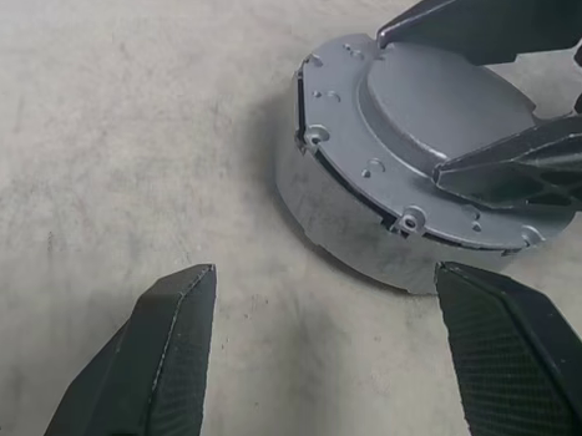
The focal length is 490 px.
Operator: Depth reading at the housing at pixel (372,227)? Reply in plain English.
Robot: From the lens, the housing at pixel (372,227) is about 13.4 centimetres away.
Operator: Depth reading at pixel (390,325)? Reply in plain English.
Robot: From the lens, pixel (390,325) is about 14.8 centimetres away.
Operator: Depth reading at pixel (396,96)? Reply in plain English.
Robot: From the lens, pixel (396,96) is about 14.7 centimetres away.
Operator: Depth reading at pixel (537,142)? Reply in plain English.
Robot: From the lens, pixel (537,142) is about 11.9 centimetres away.
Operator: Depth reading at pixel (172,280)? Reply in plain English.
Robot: From the lens, pixel (172,280) is about 9.3 centimetres away.
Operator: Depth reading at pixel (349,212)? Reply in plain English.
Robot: From the lens, pixel (349,212) is about 13.5 centimetres away.
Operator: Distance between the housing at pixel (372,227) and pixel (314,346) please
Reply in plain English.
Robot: The segment joining the housing at pixel (372,227) and pixel (314,346) has a length of 3.7 centimetres.
